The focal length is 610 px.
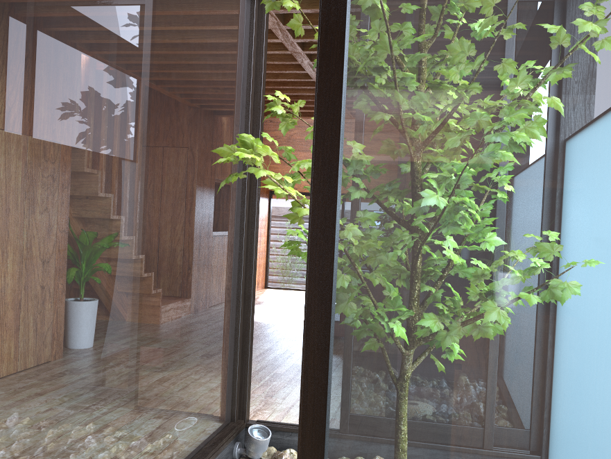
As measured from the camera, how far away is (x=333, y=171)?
107 cm

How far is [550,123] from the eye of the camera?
3.32 ft

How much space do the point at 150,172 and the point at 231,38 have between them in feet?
3.46

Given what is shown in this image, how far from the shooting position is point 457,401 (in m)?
1.05

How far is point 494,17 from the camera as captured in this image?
3.39 feet

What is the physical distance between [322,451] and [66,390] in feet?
3.29

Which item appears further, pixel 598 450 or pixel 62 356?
pixel 62 356

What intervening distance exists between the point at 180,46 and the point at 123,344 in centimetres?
115

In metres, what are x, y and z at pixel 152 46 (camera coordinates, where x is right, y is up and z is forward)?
(-0.54, 0.65, 2.19)

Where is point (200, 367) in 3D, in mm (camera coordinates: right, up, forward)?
(-472, -623, 2789)

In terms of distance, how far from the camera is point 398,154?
42.0 inches

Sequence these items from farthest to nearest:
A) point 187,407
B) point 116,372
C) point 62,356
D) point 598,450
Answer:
1. point 187,407
2. point 116,372
3. point 62,356
4. point 598,450

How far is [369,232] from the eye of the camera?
1.08 metres

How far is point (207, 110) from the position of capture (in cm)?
271

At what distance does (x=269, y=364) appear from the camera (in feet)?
15.2

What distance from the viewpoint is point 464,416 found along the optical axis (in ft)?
3.42

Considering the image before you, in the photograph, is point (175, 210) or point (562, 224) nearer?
point (562, 224)

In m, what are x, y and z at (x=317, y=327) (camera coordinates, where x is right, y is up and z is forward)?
(0.02, -0.17, 1.08)

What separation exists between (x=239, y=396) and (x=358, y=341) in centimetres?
234

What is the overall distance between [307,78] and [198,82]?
2.75m

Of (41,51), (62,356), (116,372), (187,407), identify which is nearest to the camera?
(41,51)

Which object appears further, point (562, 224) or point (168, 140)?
point (168, 140)

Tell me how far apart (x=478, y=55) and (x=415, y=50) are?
0.11 m
